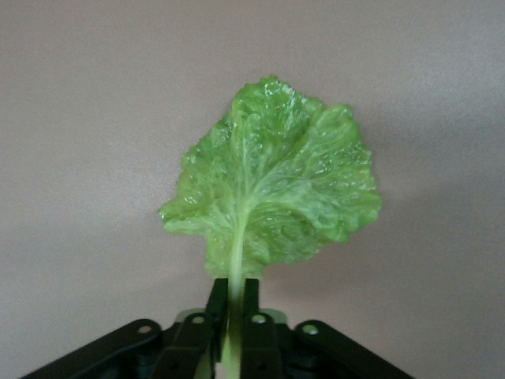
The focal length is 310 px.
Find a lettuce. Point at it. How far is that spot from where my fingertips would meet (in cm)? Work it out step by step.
Where the fingertips would meet: at (235, 308), depth ≈ 16.4 cm
Lettuce: at (276, 185), depth ≈ 16.8 cm
Forward = object depth - fingertip depth = 16.8 - 16.4 = 0.4 cm
Right of the fingertips ≈ 2.2 cm
Down from the fingertips ≈ -6.6 cm
Total distance = √(forward² + right² + down²) = √(0.4² + 2.2² + (-6.6)²) = 7.0 cm
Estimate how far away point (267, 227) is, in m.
0.176
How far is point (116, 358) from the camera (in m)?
0.096
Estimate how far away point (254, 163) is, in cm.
16.8
